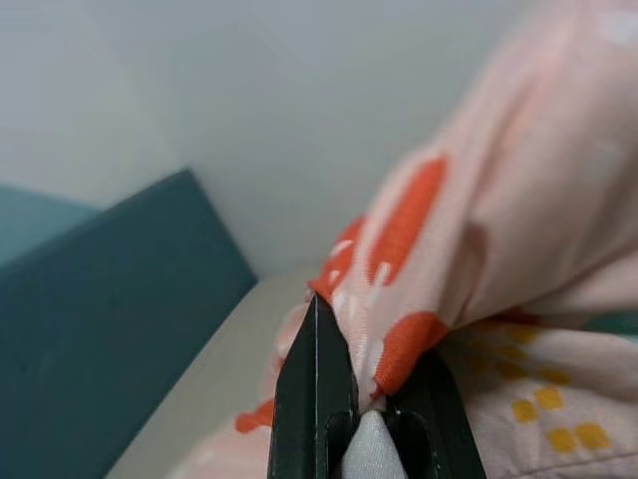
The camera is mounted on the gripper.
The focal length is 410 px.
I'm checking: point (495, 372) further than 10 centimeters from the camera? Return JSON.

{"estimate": false}

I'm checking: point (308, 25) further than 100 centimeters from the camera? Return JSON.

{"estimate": false}

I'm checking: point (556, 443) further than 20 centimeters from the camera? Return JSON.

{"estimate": false}

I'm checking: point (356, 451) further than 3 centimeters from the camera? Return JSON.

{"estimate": true}

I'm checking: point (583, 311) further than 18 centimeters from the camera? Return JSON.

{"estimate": false}

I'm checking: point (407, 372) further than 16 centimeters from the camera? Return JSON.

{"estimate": false}

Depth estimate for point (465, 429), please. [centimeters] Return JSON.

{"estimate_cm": 6.5}

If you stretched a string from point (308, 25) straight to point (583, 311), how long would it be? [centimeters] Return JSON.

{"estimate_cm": 89.9}

